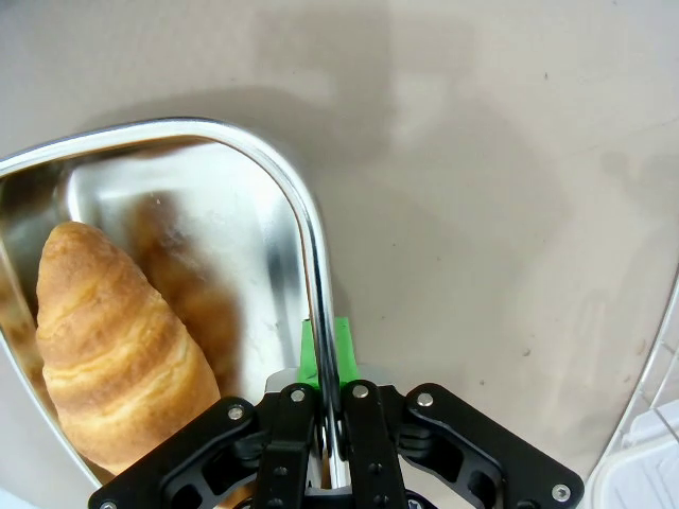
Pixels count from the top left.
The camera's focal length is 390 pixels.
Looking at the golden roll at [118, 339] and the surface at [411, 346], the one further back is the surface at [411, 346].
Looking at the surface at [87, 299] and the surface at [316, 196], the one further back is the surface at [316, 196].
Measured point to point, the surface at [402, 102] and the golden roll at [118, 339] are 130 mm apart.
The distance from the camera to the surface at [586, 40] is 113 mm.
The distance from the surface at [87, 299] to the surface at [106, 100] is 83 mm.
